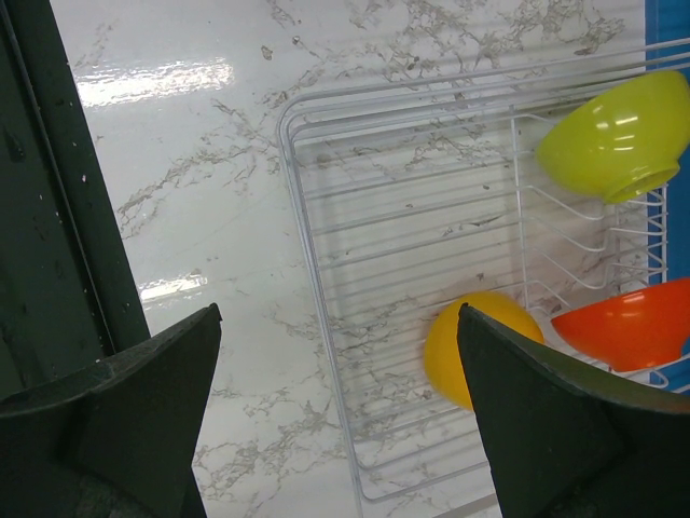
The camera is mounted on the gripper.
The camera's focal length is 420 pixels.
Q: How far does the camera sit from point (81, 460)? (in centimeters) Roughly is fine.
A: 7 cm
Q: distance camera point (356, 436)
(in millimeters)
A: 405 mm
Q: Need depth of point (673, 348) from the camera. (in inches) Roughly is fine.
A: 13 in
